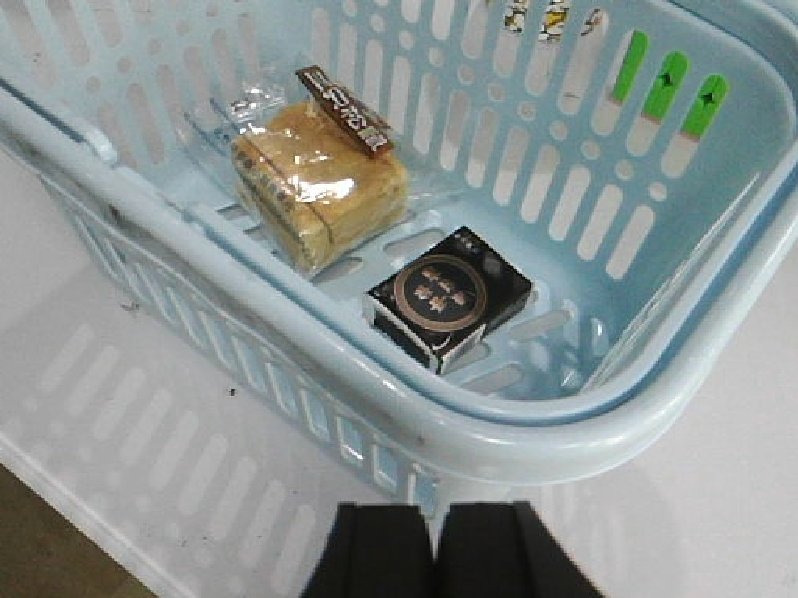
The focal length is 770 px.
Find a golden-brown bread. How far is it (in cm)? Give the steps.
Pixel: (323, 195)
Opposite edges: (281, 112), (359, 239)
Size in pixels = √((359 - 281)² + (239 - 112)²) = 149 px
True size ≈ 8.1 cm
Depth = focal length · true size / size in pixels = 770 · 8.1 / 149 = 41.9 cm
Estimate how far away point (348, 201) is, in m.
0.399
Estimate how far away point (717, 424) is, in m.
0.411
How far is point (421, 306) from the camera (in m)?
0.389
